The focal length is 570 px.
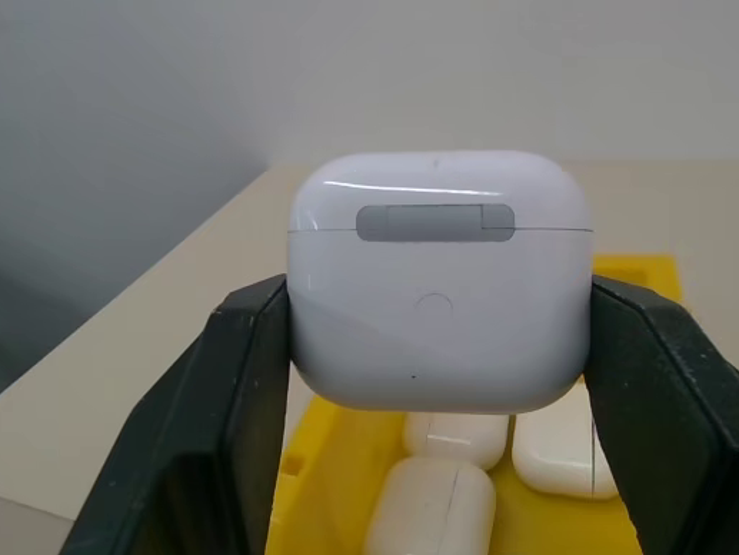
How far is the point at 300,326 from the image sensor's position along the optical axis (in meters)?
0.091

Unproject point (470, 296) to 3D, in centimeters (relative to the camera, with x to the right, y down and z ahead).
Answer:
(1.5, 0.3, 8.5)

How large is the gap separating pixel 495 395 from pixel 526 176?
0.034m

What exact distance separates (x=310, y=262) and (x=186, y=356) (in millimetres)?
26

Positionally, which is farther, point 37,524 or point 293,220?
point 37,524

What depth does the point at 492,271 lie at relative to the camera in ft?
0.280

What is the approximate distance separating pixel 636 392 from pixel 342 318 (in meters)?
0.043

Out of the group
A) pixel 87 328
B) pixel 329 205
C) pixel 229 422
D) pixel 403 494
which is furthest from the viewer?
pixel 87 328

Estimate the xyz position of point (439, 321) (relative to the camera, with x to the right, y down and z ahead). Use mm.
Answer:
(11, 7, 86)

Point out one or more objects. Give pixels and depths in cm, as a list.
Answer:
- small glossy white rounded-rectangle case [439,278]: 8.6 cm

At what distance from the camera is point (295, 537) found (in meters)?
0.167

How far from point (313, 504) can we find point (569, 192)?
0.134 meters

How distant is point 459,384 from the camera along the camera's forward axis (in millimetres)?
86

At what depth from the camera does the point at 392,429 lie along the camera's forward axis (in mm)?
237

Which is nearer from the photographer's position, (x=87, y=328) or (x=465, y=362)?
(x=465, y=362)

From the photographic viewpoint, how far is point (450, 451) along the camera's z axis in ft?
0.721

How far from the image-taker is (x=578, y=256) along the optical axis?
8.6cm

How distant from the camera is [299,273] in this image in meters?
0.091
